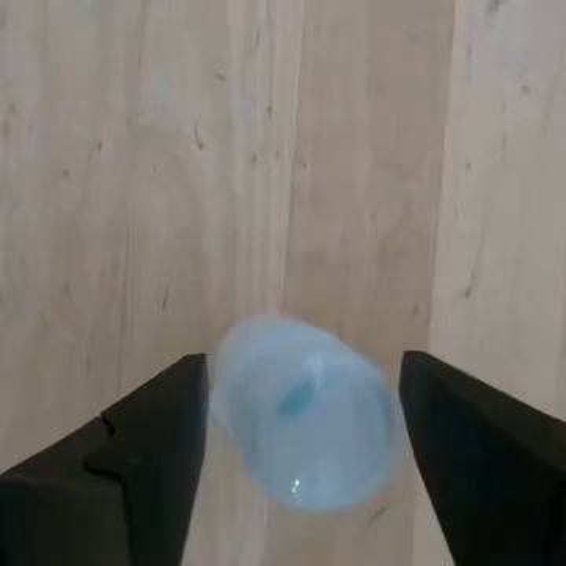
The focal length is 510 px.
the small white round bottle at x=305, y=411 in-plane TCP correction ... right 0mm, then down 6mm
